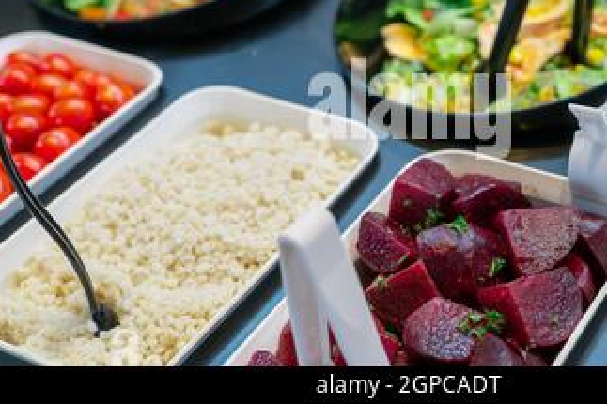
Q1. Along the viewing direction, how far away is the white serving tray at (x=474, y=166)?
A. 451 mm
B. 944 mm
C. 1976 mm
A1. B

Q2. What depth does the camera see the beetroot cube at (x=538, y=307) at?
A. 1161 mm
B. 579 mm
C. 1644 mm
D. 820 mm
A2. D

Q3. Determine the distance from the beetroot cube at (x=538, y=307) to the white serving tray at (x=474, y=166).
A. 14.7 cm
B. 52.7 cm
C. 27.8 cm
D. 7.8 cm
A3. A

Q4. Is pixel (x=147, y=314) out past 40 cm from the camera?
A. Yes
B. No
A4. A

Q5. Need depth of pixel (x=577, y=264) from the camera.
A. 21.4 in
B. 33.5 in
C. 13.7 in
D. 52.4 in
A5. B

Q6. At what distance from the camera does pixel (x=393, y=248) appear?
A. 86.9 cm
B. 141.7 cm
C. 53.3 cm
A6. A

